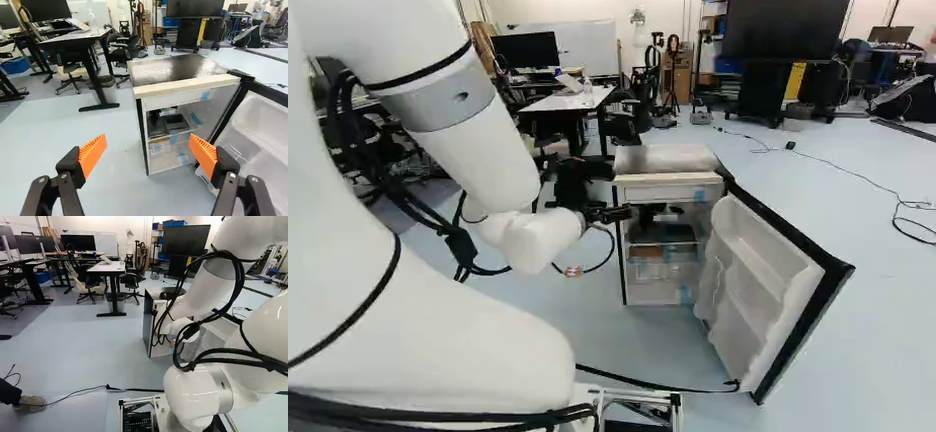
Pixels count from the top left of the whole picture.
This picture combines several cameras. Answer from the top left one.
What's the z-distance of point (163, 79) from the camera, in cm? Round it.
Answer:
about 44 centimeters
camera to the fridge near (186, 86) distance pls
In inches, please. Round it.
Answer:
about 16 inches
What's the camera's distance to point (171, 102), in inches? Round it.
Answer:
about 20 inches
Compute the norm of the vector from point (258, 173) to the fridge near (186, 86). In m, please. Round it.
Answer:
about 0.47 meters
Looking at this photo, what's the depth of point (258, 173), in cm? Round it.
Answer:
about 43 centimeters
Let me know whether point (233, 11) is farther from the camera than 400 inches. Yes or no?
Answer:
no
